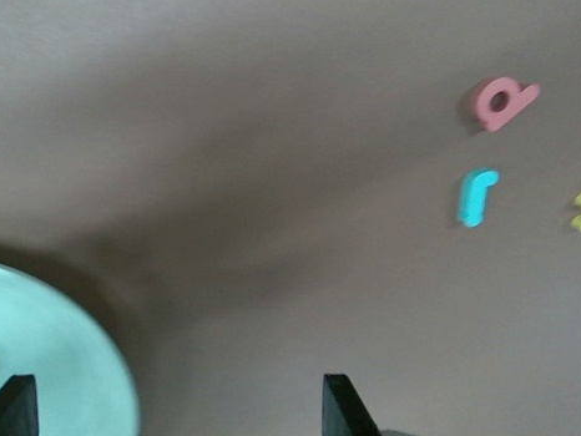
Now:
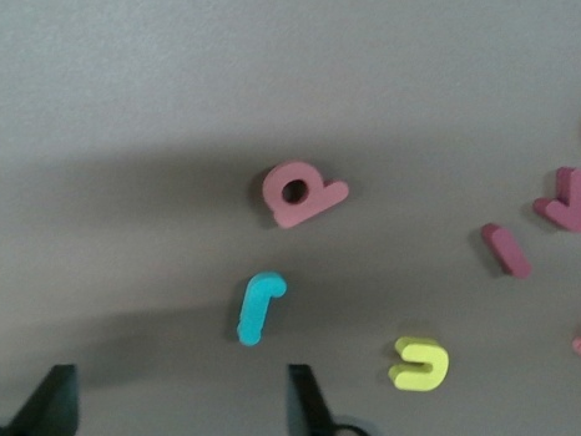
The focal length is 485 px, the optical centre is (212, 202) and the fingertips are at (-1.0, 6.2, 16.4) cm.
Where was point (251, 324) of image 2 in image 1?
[473, 210]
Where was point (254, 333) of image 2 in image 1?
[476, 216]
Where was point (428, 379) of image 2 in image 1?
out of view
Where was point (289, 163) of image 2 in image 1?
[493, 80]
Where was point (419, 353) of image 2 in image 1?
out of view
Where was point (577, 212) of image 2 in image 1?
out of view
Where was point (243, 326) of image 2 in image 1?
[467, 213]
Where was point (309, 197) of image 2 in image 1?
[510, 102]
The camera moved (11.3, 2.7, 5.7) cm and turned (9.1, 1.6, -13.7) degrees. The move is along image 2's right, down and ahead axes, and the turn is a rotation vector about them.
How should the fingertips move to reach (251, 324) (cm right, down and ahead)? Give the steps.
Same point in image 1: (473, 210)
Lens distortion: small
Corrected for the turn = (473, 210) rotated by (-9.1, -1.6, 13.7) degrees = (444, 348)
Disparity in x = 444 - 251 = 193 px
Pixels from centre = 444 - 212 = 232 px
Depth = (focal length × move right - pixels from centre × move ahead) / disparity = (485 × 11.3 - 232 × 5.7) / 193 = (5480.5 - 1322.4) / 193 = 4158.1 / 193 = 21.5 cm
Right of the camera = (x - centre x) × depth / focal length = (251 - 212) × 21.5 / 485 = 1.7 cm
Down from the camera = (y - centre y) × depth / focal length = (324 - 202) × 21.5 / 485 = 5.4 cm
From the fingertips = (right, down, depth) - fingertips = (1.7, 5.4, 21.5) - (-1.0, 6.2, 16.4) = (2.7, -0.8, 5.1) cm
Is that point where the fingertips would close? no
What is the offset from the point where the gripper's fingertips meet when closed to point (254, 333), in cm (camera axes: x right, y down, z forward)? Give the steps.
Same point in image 1: (476, 216)
Lens distortion: small
Corrected for the turn = (476, 216) rotated by (-9.1, -1.6, 13.7) degrees = (446, 355)
Disparity in x = 446 - 254 = 192 px
Pixels from centre = 446 - 212 = 234 px
Depth = (focal length × move right - pixels from centre × move ahead) / disparity = (485 × 11.3 - 234 × 5.7) / 192 = (5480.5 - 1333.8) / 192 = 4146.7 / 192 = 21.6 cm
Right of the camera = (x - centre x) × depth / focal length = (254 - 212) × 21.6 / 485 = 1.9 cm
Down from the camera = (y - centre y) × depth / focal length = (333 - 202) × 21.6 / 485 = 5.8 cm
From the fingertips = (right, down, depth) - fingertips = (1.9, 5.8, 21.6) - (-1.0, 6.2, 16.4) = (2.9, -0.4, 5.2) cm
Is that point where the fingertips would close? no
